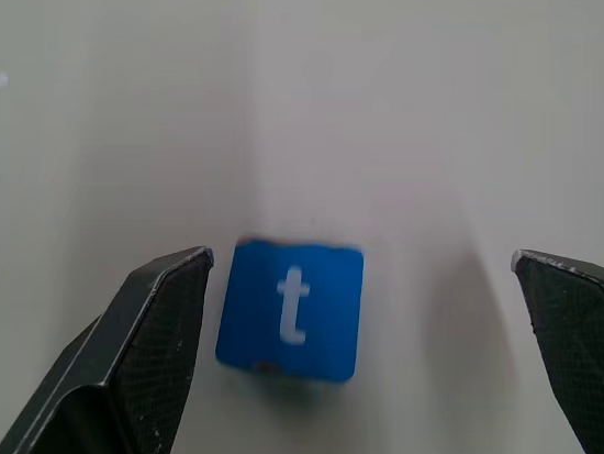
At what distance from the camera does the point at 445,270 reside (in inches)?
4.45

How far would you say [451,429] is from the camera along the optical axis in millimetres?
99

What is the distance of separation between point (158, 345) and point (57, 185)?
0.079m

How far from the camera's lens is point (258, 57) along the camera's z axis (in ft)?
0.458

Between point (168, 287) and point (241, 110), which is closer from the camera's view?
point (168, 287)

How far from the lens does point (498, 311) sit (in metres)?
0.109

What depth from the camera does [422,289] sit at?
11.2cm

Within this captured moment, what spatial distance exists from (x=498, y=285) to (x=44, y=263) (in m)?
0.121

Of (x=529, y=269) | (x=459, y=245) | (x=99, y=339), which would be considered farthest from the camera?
(x=459, y=245)

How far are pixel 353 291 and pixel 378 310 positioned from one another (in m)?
0.016

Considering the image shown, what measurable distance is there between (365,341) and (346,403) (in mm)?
15

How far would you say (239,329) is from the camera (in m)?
0.096

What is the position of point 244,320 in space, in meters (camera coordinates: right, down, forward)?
(-0.013, 0.021, 0.097)

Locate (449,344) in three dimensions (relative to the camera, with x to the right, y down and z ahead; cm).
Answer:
(3.6, 2.9, 10.6)

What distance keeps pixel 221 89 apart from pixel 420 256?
0.259 ft

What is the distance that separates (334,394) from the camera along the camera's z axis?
102mm

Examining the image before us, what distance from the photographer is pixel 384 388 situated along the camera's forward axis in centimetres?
10.3

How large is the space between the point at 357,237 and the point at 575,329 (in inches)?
2.15

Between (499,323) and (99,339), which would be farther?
(499,323)

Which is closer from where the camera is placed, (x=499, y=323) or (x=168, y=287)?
(x=168, y=287)

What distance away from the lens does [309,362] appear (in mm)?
93

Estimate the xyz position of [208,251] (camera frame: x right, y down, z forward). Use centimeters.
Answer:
(-2.1, 0.5, 9.4)

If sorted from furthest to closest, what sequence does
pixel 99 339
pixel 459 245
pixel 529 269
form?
pixel 459 245 > pixel 529 269 > pixel 99 339
